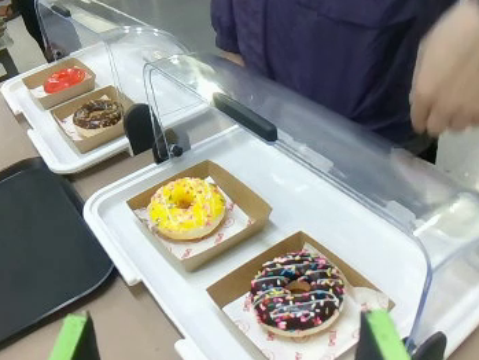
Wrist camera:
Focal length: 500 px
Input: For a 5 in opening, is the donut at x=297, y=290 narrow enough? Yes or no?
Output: Yes.
